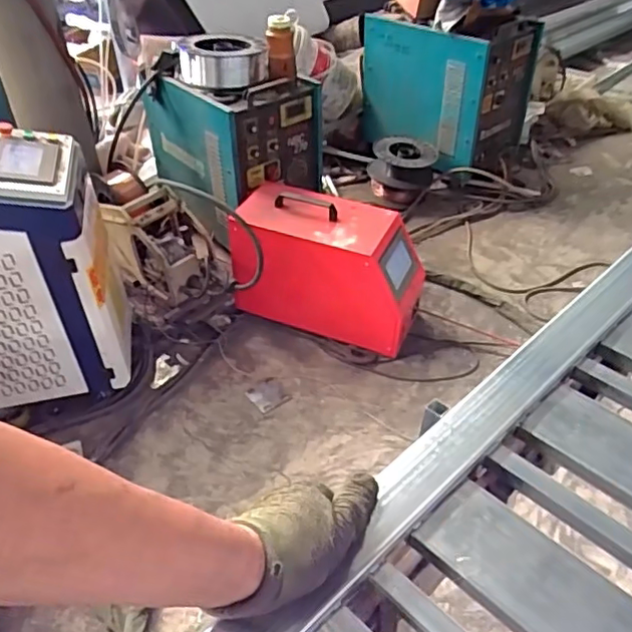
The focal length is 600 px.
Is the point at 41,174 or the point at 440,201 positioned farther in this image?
the point at 440,201

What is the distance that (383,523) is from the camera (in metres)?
0.50

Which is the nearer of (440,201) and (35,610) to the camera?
(35,610)

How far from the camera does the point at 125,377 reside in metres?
1.72

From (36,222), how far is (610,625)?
1.30 meters

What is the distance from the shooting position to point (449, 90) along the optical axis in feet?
8.07

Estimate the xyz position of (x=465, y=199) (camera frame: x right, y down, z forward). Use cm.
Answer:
(64.6, -50.4, 264.0)

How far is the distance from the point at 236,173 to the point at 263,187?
10.1 cm

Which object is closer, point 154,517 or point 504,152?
point 154,517

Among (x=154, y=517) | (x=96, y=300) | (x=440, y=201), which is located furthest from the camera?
(x=440, y=201)

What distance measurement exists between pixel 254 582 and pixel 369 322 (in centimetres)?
150.3

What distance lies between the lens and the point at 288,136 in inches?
80.84

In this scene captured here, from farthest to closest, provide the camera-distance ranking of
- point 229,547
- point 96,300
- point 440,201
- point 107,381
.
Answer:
1. point 440,201
2. point 107,381
3. point 96,300
4. point 229,547

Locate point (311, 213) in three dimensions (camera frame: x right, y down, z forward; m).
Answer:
(-0.015, -0.317, 1.868)

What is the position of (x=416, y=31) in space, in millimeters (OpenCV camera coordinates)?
(403, -1142, 2464)

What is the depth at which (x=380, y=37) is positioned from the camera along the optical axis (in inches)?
104.24

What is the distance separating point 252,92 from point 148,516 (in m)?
1.80

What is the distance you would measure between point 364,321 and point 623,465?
1.35 metres

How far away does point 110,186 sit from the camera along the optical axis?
189.4 centimetres

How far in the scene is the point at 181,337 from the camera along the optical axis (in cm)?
194.7

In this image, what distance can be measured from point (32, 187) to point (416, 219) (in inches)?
63.49

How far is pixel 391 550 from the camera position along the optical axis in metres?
0.49

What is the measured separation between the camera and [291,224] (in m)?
1.84
